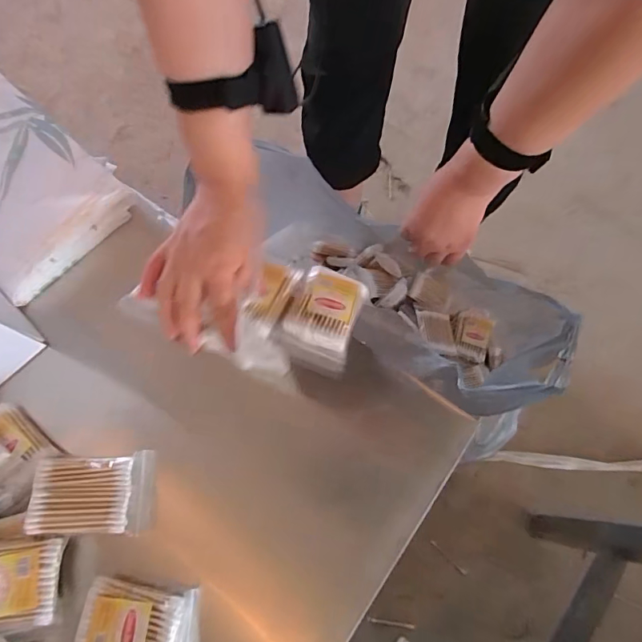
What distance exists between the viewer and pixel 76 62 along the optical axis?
3.878ft

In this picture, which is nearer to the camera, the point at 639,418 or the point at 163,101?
the point at 639,418

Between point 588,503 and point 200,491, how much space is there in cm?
64.4

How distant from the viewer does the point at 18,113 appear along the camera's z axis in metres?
0.48

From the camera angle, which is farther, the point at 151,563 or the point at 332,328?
the point at 151,563

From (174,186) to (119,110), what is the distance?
0.723 feet

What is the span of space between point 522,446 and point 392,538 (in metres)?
0.52

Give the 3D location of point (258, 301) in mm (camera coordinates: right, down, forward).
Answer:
(-56, -18, 406)

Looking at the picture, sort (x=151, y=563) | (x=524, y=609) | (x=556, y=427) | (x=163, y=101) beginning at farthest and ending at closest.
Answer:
(x=163, y=101), (x=556, y=427), (x=524, y=609), (x=151, y=563)

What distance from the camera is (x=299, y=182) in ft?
2.06

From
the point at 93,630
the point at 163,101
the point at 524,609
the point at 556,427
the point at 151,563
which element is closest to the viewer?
the point at 93,630

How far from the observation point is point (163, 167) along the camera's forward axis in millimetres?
1092

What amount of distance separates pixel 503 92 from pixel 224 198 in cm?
24.7

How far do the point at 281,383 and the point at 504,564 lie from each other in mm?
558

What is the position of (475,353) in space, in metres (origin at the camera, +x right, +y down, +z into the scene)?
(0.242, 0.051, 0.702)

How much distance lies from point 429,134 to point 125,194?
2.525 feet

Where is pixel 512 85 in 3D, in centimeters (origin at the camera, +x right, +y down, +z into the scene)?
(15.4, -18.9, 36.1)

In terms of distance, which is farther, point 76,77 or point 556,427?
point 76,77

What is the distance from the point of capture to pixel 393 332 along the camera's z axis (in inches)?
22.31

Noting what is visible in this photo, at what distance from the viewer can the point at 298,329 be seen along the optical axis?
1.321ft

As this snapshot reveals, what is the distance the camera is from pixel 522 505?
76.5cm

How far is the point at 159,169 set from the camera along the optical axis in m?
1.09

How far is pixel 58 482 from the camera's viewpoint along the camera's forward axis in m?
0.36
